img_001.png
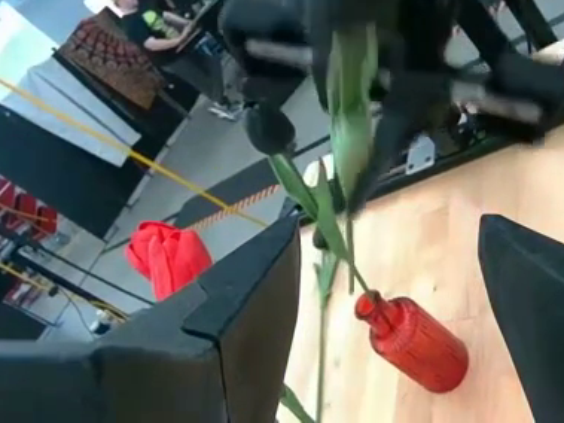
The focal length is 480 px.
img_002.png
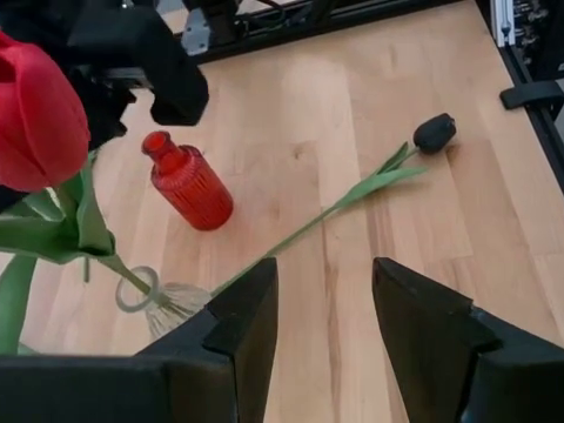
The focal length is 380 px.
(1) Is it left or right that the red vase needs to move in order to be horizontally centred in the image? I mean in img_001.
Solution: left
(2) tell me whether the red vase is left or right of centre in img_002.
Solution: left
